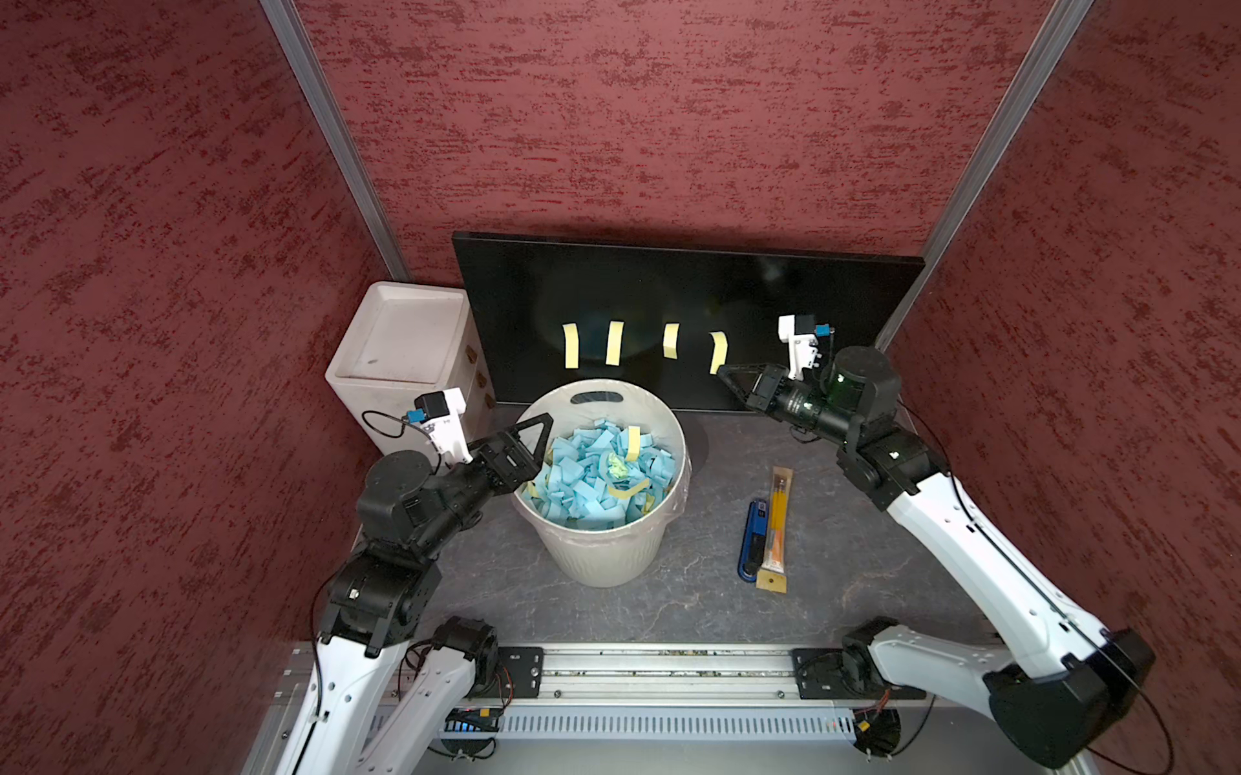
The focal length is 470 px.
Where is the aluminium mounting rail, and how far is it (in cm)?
(578, 675), 76.6 cm
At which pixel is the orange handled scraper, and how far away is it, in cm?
(772, 577), 84.5 cm
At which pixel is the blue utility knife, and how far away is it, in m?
(752, 549), 0.859 m
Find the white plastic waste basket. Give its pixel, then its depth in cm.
(606, 491), 71.3 cm
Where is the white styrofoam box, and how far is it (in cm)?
(406, 343), 89.1 cm
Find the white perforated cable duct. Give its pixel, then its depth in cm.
(507, 722), 71.6 cm
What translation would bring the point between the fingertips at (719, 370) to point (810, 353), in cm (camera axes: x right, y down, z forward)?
11.0, -2.1, -5.5
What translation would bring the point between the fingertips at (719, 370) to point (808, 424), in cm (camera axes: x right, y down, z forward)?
9.4, 7.0, -9.2
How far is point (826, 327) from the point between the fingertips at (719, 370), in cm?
15.3
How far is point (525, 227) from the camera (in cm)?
101.0
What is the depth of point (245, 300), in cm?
67.1
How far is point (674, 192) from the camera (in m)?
0.944
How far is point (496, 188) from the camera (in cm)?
94.3
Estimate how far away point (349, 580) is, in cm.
43.6
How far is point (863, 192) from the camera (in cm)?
95.2
